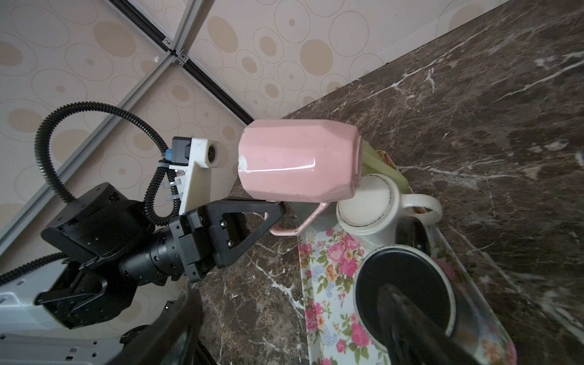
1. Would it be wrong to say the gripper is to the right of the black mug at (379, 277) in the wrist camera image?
Yes
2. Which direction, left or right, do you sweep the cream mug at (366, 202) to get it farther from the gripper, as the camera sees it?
Right
